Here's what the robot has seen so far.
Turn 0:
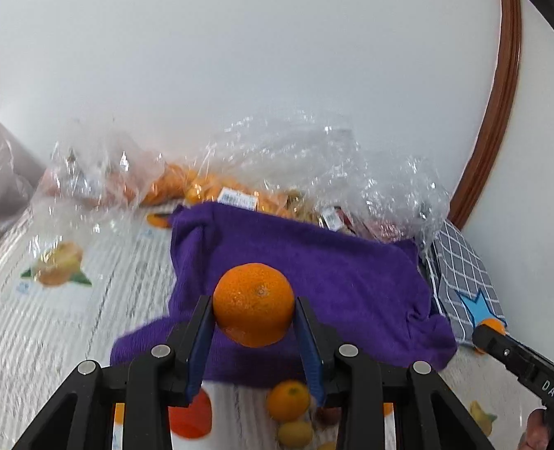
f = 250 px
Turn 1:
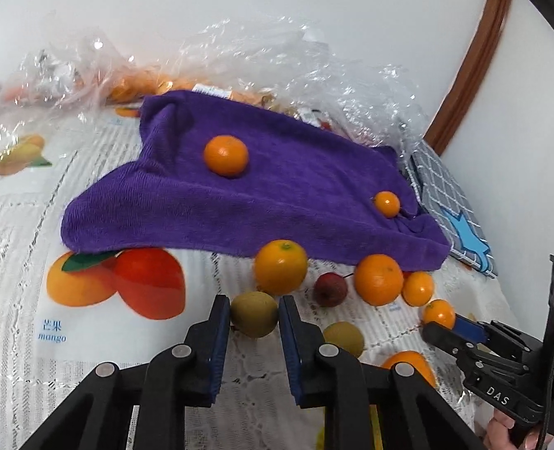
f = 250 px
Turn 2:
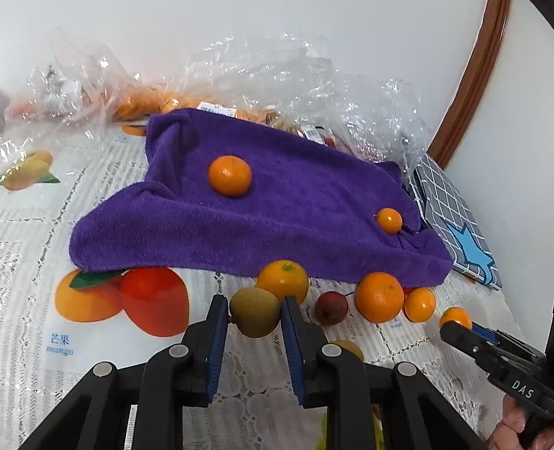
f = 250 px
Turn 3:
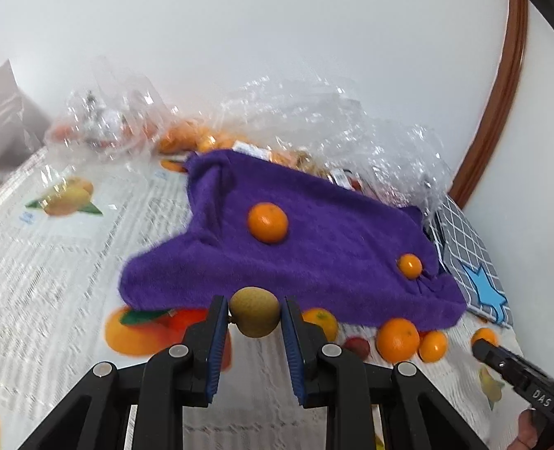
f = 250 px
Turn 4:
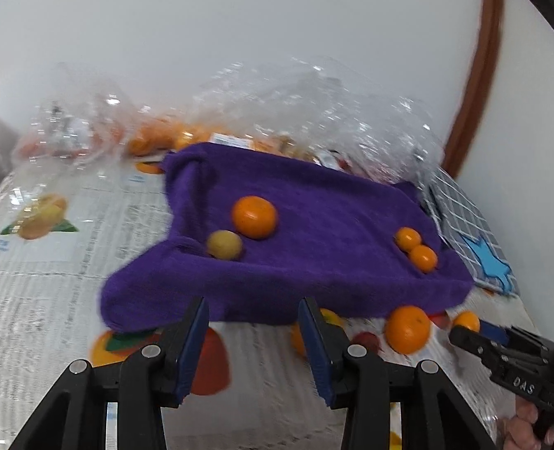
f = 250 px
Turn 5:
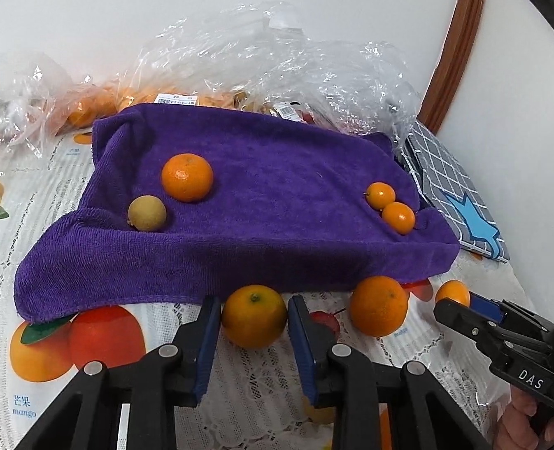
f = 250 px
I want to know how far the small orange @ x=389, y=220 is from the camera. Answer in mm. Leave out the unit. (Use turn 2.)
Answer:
283
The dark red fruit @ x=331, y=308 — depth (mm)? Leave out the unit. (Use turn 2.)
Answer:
161
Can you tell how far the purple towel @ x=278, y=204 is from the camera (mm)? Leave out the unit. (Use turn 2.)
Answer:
250
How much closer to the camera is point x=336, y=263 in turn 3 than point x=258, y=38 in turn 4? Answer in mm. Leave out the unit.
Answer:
89
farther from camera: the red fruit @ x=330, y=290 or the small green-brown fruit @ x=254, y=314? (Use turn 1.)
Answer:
red fruit
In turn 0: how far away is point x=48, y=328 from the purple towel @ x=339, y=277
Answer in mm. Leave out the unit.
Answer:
344
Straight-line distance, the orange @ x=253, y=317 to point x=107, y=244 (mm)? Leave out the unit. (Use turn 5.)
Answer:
79
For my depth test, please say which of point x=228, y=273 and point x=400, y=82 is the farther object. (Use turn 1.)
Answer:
point x=400, y=82
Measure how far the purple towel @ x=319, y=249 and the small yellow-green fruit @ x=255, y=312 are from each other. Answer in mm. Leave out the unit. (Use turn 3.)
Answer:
172
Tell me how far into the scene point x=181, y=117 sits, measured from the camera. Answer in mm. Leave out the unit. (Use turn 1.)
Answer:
243
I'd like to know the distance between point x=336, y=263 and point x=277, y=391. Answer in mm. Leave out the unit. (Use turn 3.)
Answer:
158
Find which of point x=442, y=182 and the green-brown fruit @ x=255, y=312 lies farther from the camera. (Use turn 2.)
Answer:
point x=442, y=182
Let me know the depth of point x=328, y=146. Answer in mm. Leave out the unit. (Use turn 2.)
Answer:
361
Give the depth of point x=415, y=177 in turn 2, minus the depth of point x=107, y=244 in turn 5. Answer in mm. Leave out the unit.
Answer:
333
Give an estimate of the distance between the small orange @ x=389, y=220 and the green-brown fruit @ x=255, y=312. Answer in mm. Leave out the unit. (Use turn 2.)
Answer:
230
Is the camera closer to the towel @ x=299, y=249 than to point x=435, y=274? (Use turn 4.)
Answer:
Yes.
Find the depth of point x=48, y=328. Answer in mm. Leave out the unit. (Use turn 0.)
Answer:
136
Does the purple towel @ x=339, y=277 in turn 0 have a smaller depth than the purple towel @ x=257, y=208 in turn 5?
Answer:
No.
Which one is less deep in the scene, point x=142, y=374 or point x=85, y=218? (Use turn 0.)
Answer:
point x=142, y=374
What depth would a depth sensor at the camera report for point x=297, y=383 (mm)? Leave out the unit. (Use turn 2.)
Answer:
73
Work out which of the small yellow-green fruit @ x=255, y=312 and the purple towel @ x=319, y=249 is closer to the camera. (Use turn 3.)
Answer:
small yellow-green fruit
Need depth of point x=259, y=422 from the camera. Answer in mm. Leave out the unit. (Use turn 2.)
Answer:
101
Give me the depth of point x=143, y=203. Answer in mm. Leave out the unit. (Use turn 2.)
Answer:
135
